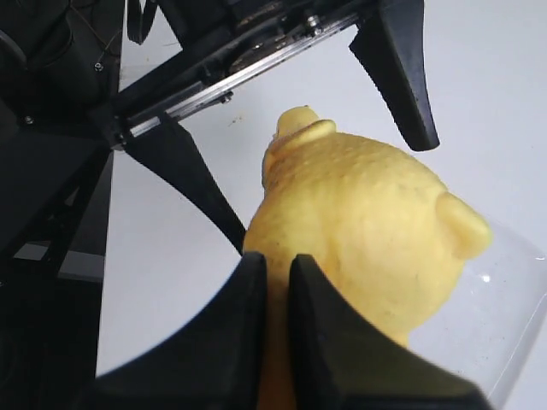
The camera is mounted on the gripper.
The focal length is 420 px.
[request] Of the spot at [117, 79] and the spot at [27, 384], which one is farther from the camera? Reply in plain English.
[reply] The spot at [117, 79] is the farther one.
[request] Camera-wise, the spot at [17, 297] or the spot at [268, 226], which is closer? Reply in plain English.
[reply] The spot at [268, 226] is in front.
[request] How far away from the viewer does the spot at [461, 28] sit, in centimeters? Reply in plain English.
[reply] About 59.5 centimetres.
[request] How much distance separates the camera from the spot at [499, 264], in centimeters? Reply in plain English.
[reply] It's about 44.8 centimetres away.
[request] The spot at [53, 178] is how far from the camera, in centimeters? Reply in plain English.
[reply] That's 43.1 centimetres.
